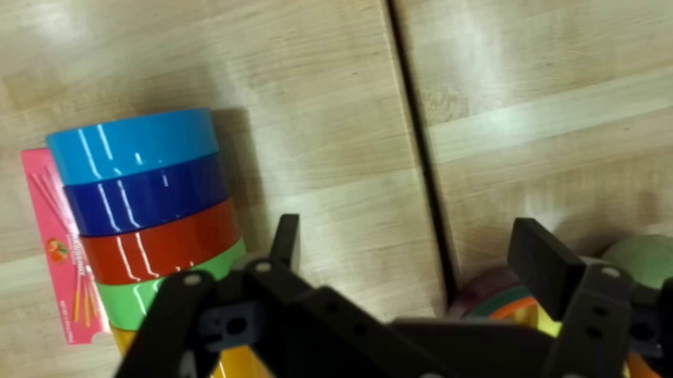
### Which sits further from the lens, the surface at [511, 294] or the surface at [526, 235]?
the surface at [511, 294]

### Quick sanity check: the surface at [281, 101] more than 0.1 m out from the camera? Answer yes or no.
yes

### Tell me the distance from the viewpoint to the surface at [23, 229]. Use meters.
about 0.302 m

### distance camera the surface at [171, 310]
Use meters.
about 0.095 m

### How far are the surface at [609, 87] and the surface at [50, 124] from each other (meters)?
about 0.393 m

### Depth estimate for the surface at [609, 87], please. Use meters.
about 0.257 m

